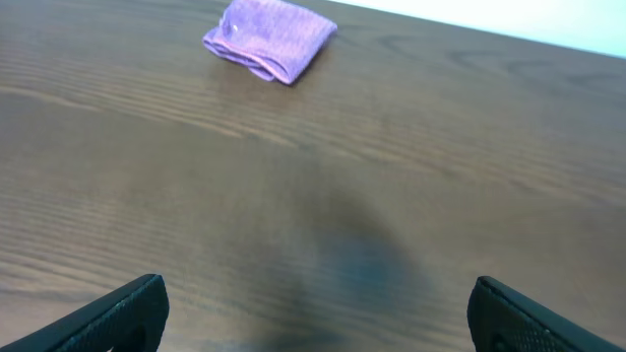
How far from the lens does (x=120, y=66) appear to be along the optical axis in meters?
0.40

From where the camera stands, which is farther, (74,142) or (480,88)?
(480,88)

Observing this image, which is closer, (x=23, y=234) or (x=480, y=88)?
(x=23, y=234)

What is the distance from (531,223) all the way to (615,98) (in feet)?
1.07

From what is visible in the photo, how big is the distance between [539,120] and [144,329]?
511 millimetres

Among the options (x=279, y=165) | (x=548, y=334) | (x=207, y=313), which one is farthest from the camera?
(x=279, y=165)

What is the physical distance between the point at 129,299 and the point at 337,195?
0.26 metres

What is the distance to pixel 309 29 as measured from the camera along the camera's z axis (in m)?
0.44

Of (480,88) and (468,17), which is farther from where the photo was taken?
(468,17)

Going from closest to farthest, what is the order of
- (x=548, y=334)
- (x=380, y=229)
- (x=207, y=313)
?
(x=548, y=334)
(x=207, y=313)
(x=380, y=229)

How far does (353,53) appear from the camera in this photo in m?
0.48

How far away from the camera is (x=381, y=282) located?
279mm

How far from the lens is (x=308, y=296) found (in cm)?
26.5

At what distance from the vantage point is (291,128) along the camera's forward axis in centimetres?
37.3

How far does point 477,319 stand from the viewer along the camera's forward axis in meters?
0.09

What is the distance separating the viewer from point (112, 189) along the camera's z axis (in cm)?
29.9

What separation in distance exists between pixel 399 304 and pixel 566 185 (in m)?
0.26

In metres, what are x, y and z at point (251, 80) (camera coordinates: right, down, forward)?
(-0.077, -0.120, 0.414)

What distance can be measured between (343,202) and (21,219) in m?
0.28

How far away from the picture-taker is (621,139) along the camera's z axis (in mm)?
436

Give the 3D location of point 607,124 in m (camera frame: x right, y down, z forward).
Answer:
(0.410, -0.072, 0.452)

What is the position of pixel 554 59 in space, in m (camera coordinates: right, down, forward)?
(0.402, -0.195, 0.541)

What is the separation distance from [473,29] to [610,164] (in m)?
0.30
